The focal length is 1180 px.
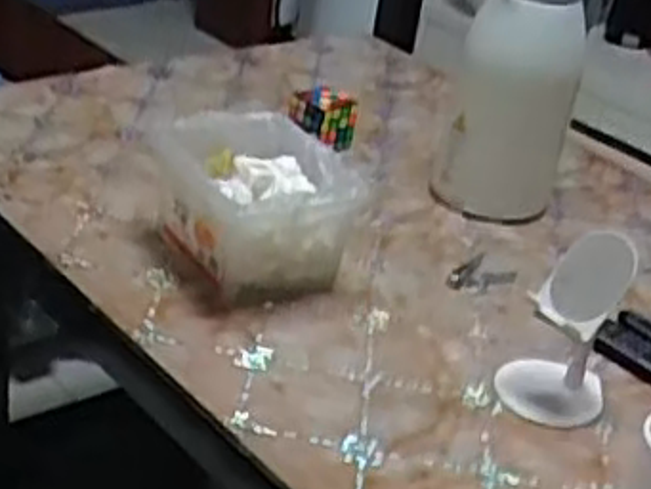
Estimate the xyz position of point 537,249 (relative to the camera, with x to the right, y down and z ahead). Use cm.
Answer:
(25.7, 0.8, 146.9)

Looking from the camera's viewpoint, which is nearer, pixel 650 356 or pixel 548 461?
pixel 548 461

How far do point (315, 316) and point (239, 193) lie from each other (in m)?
0.156

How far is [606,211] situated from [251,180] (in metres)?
0.600

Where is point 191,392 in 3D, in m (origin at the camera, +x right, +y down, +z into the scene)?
(-0.117, 0.130, 1.025)

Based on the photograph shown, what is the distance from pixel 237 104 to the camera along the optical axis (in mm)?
1607

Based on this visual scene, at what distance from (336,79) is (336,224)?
0.728 metres

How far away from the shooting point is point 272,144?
48.74 inches

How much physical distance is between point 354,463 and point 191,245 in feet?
1.055

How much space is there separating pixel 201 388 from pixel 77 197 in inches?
13.97

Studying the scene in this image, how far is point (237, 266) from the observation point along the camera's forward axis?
1.215 m

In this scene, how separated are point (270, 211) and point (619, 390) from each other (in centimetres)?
37.8

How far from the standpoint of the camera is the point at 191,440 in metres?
1.023

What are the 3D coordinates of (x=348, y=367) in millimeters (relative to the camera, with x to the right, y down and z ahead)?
(22, 117, 1120)

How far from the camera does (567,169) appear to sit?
168.8 cm

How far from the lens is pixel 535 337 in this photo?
1201 mm

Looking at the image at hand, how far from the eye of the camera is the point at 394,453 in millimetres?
1005

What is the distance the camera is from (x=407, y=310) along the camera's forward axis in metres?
1.228

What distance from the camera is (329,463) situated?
0.985 m

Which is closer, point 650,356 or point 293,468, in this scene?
point 293,468
